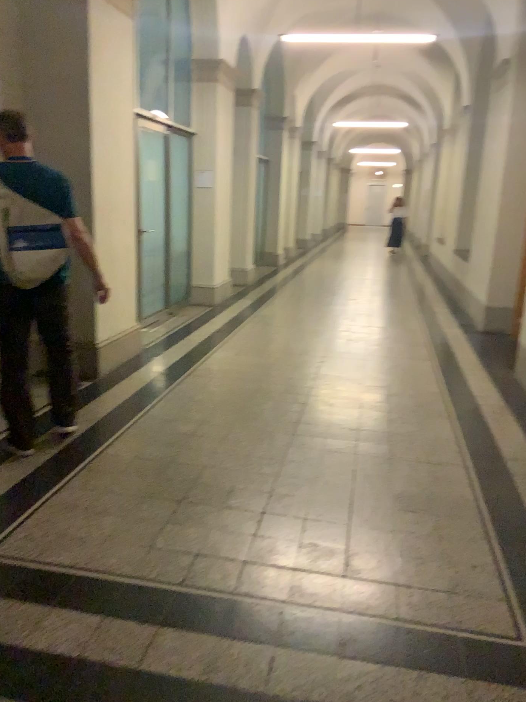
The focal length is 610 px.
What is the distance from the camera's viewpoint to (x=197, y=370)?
195 inches

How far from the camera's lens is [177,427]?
12.6ft

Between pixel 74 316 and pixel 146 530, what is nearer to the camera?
pixel 146 530

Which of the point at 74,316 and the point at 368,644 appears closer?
the point at 368,644

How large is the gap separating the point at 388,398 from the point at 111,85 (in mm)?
3118

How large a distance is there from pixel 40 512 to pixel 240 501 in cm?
92

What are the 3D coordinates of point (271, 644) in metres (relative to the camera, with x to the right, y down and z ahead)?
(0.03, 0.97, 2.01)

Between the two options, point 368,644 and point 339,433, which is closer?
point 368,644

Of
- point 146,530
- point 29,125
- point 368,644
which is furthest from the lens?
point 29,125

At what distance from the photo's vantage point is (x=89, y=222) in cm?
452

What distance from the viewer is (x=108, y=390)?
4.37 m

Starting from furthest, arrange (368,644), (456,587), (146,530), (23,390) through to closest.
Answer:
(23,390)
(146,530)
(456,587)
(368,644)

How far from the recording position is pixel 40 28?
4.29 m

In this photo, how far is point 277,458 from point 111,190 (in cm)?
254

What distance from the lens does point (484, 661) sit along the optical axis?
1989 mm

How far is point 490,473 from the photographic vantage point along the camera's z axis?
132 inches

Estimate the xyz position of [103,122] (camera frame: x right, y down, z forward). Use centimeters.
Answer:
(-119, -170, 448)

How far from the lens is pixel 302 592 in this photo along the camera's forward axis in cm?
228

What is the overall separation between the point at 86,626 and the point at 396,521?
144 cm

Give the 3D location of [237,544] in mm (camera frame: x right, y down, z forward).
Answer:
(-109, 816, 2572)

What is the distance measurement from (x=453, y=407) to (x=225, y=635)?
2.84 meters

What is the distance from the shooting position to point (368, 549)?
258cm

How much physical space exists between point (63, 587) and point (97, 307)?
111 inches
